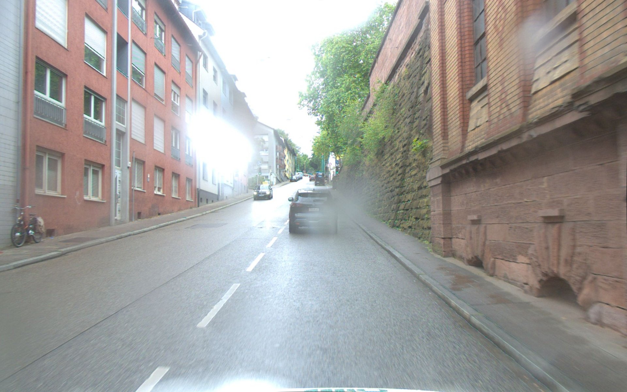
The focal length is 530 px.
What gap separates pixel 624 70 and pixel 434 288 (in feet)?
16.3

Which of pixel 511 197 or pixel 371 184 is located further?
pixel 371 184

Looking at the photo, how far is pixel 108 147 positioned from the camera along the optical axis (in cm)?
2246

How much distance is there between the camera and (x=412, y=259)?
11.9 m

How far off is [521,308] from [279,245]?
975cm

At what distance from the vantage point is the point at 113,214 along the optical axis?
22.8 meters

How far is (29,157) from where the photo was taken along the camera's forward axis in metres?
16.1

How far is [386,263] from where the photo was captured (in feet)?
40.0

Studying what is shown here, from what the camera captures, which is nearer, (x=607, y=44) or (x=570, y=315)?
(x=607, y=44)

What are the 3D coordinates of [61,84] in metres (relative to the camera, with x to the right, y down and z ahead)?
(-9.31, -3.74, 19.11)

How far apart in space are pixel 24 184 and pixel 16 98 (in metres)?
2.44

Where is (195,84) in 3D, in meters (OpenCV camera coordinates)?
(-9.12, -7.60, 38.96)

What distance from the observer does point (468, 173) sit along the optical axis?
10.4 m

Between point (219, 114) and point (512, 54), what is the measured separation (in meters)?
41.2

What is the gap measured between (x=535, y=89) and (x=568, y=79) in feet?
2.24

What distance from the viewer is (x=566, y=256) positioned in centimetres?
666

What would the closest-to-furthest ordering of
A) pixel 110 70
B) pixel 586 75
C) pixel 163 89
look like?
pixel 586 75 < pixel 110 70 < pixel 163 89

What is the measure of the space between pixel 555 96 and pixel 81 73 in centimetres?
1799

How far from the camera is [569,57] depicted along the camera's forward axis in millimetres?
6826

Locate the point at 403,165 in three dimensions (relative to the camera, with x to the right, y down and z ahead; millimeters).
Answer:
(3353, -1024, 20762)

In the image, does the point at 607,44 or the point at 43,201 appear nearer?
the point at 607,44

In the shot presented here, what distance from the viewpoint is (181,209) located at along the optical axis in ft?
113

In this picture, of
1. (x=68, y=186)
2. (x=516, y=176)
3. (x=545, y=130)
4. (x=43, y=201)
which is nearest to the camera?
(x=545, y=130)
